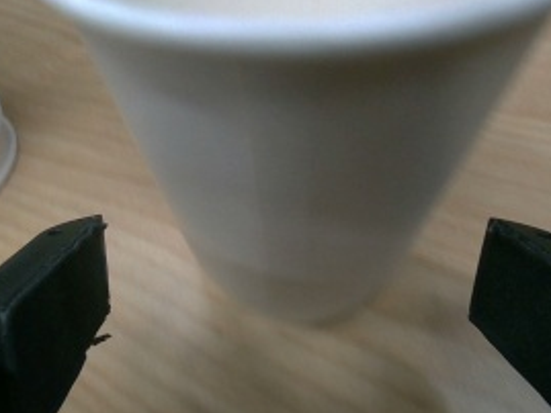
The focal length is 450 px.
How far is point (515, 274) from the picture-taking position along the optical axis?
8.1cm

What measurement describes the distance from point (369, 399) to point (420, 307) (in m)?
0.031

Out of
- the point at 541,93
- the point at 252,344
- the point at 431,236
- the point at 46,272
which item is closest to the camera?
the point at 46,272

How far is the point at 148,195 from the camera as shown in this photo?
15.7 centimetres

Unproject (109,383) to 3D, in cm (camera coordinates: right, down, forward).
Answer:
(-4.4, 4.7, 11.4)

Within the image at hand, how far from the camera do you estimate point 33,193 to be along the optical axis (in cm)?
15.9

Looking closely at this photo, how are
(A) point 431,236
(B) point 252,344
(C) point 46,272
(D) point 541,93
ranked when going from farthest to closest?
(D) point 541,93 → (A) point 431,236 → (B) point 252,344 → (C) point 46,272

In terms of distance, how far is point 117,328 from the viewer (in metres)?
0.124

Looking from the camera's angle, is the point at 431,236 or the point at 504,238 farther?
the point at 431,236

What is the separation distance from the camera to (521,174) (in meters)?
0.160

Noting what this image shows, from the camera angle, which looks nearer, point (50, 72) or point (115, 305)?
point (115, 305)

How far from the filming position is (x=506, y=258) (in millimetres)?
83

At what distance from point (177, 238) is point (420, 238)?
3.07 inches

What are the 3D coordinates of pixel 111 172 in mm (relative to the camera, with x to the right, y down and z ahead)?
(-62, -13, 165)

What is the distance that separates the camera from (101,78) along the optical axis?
0.677 ft

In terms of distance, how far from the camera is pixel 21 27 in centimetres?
24.1

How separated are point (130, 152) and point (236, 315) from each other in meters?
0.084

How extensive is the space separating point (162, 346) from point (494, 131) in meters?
0.143

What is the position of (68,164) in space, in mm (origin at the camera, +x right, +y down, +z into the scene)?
(-80, -16, 168)

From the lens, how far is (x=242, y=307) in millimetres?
128

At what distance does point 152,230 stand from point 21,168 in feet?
0.216

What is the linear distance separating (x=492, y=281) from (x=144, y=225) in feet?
0.346

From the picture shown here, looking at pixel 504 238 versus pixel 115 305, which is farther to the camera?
pixel 115 305
